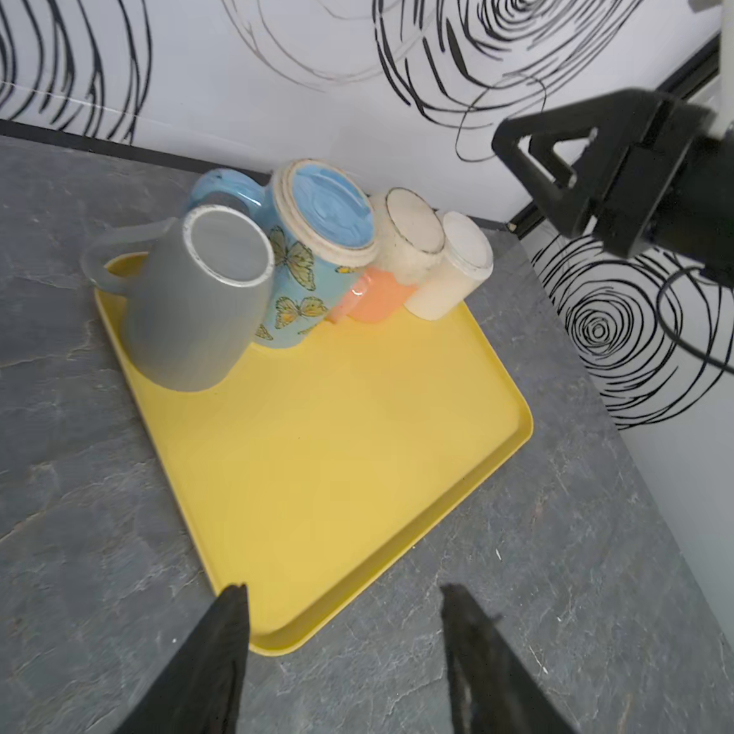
With the grey mug seen at (196, 294) and the blue butterfly mug seen at (310, 209) compared, the object at the greater distance from the fingertips is the blue butterfly mug.
The gripper is, relative to the yellow tray seen at (318, 460) in this image, on the right.
